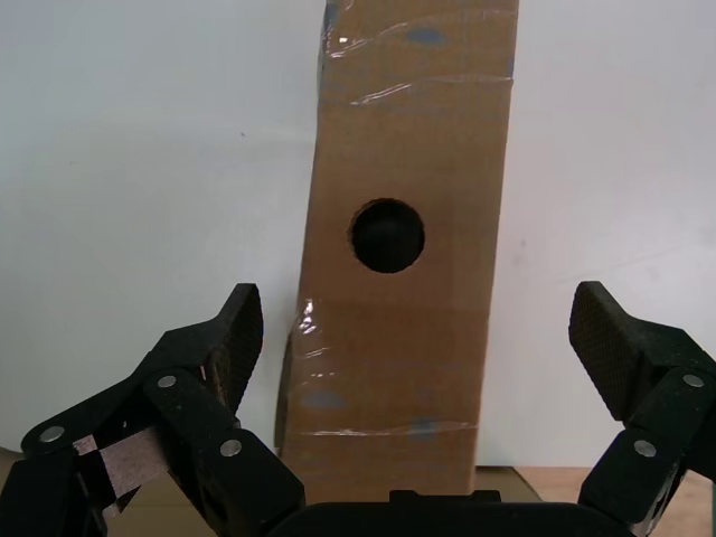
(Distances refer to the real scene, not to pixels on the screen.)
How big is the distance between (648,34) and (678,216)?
143 mm

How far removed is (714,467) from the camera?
0.314ft

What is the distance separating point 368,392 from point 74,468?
0.259 ft

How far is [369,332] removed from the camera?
143 mm

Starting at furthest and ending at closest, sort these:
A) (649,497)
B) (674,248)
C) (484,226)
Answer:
(674,248) → (484,226) → (649,497)

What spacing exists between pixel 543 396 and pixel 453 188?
0.267m

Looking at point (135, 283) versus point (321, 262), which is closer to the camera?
point (321, 262)

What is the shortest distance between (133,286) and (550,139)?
32.7 centimetres

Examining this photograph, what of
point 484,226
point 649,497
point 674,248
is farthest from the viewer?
point 674,248

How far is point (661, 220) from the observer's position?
1.173 ft

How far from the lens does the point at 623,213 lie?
35.8 centimetres

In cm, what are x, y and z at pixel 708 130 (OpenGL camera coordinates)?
(27.1, 10.7, -35.9)

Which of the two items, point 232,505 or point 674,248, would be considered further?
point 674,248

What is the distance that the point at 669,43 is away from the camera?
0.362 metres

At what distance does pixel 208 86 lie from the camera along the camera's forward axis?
36.4 cm

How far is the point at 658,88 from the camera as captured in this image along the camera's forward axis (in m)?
0.361

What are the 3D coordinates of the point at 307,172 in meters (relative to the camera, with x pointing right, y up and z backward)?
(-0.037, 0.070, -0.361)

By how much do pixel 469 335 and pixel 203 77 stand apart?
31.0 cm

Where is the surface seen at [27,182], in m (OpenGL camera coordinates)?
(-0.237, 0.062, -0.364)

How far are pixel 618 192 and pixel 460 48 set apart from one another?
0.275 m

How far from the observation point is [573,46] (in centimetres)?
36.3

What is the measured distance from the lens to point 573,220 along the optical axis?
0.358 meters
